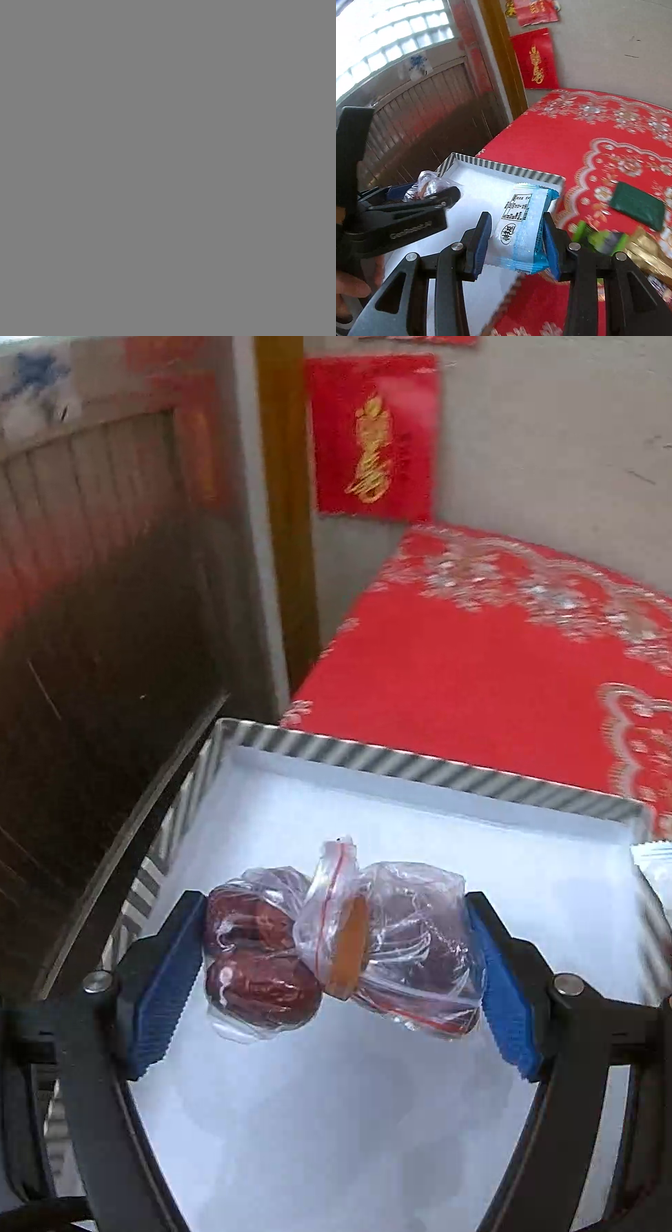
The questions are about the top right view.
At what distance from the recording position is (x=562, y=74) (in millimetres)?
507

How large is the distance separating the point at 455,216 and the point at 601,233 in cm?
21.0

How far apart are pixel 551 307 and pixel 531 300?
0.078ft

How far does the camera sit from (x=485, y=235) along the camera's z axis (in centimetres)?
9.4

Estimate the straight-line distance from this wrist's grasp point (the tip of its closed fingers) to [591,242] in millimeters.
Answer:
85

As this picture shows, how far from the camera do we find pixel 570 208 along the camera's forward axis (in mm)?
199

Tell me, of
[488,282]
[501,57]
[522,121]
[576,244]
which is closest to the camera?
[576,244]

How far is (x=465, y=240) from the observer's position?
82mm

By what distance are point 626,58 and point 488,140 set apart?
2.069 ft

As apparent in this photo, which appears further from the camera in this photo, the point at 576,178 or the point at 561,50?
the point at 561,50

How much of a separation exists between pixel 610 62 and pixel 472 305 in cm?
69.0

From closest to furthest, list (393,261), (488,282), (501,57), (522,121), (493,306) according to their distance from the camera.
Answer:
(493,306)
(488,282)
(393,261)
(522,121)
(501,57)

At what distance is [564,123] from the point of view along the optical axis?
35.2cm

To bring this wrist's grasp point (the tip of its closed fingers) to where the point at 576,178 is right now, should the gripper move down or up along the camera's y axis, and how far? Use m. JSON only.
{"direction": "up", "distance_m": 0.026}

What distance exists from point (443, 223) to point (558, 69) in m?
0.62

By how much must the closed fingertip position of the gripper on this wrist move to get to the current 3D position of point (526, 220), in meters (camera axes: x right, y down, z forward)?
(0.005, -0.005, -0.019)

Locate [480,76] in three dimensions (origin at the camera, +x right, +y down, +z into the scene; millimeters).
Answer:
(-96, -350, 534)

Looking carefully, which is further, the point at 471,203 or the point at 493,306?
the point at 471,203

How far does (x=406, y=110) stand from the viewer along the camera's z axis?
0.38 m

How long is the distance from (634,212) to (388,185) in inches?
22.29

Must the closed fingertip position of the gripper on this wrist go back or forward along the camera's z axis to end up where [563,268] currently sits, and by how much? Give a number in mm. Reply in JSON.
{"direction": "back", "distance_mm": 68}

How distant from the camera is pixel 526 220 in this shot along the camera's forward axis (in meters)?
0.11

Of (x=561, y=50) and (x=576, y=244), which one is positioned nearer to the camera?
(x=576, y=244)

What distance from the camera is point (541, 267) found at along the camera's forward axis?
8.7cm

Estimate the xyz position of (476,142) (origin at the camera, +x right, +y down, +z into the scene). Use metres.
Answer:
(-0.110, -0.100, 0.619)

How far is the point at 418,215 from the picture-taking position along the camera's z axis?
101 mm

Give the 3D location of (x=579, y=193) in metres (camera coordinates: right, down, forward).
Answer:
(0.108, 0.037, 0.210)
